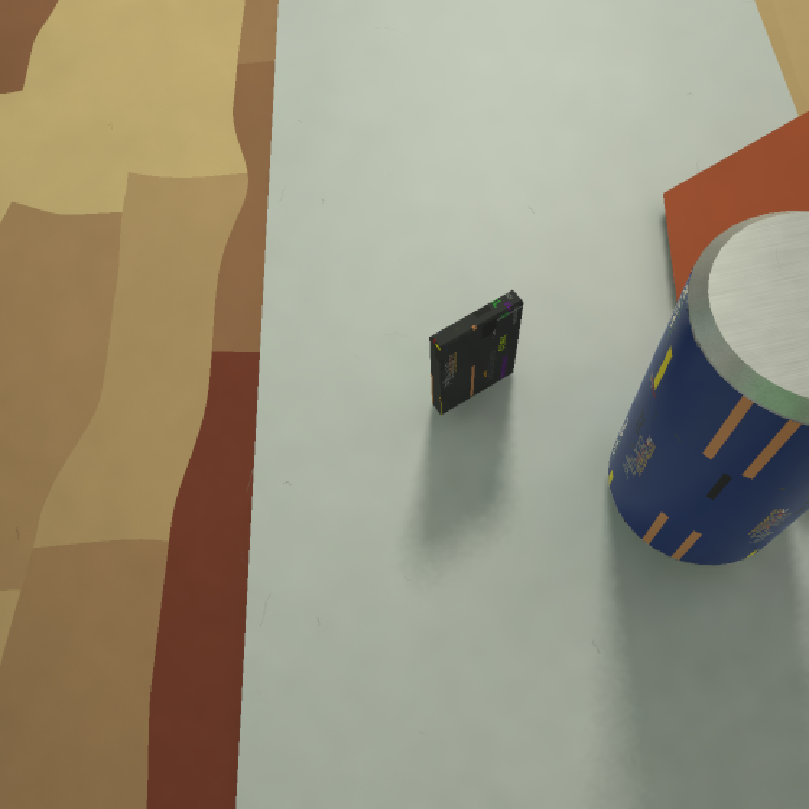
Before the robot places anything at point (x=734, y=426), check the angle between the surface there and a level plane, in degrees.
90 deg.
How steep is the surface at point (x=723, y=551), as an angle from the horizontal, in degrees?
90 deg.
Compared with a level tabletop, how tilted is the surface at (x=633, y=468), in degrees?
90 deg.
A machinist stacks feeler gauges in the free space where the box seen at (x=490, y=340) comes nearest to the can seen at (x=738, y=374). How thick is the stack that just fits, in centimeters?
5.0 cm.
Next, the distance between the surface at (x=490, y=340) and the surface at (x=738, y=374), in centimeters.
11.6 cm.
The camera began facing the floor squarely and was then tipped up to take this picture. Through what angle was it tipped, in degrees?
28 deg.
